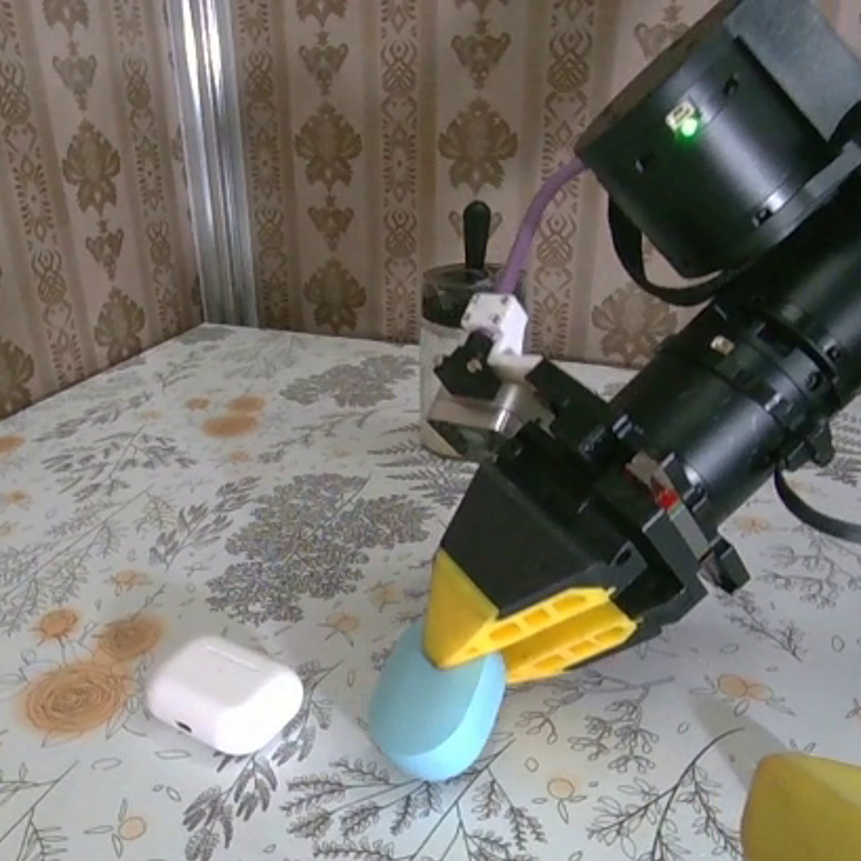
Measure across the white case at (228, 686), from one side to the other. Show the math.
Real size ≈ 4.0 cm
Edges: (199, 740), (248, 649)
Apparent size = √((248 - 199)² + (740 - 649)²) = 103 px
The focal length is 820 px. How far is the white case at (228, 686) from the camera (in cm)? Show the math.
Depth = focal length · real size / apparent size = 820 · 4.0 / 103 = 31.8 cm
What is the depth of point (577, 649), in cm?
29.4
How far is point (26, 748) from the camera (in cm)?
31.6
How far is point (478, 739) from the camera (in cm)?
28.2
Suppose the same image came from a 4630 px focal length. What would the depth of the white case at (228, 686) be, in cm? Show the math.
Depth = focal length · real size / apparent size = 4630 · 4.0 / 103 = 179.8 cm
